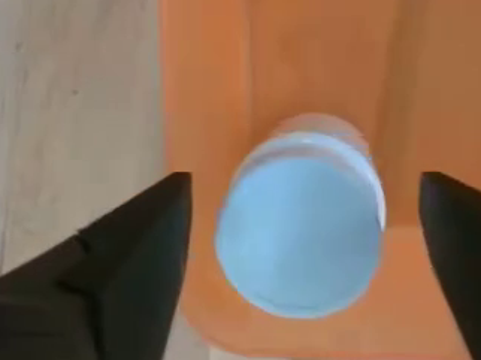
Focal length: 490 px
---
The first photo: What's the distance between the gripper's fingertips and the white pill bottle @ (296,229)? around 11 millimeters
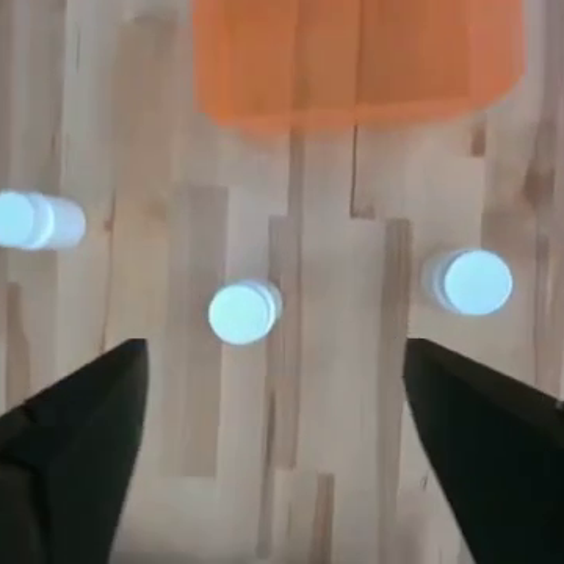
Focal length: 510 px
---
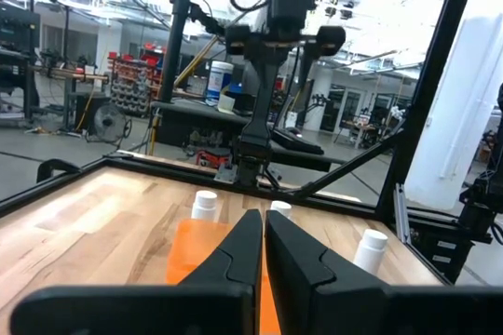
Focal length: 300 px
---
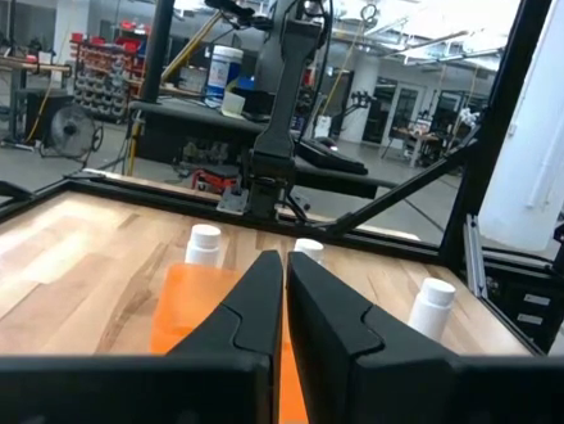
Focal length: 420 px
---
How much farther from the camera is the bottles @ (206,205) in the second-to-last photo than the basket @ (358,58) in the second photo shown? 142 millimeters
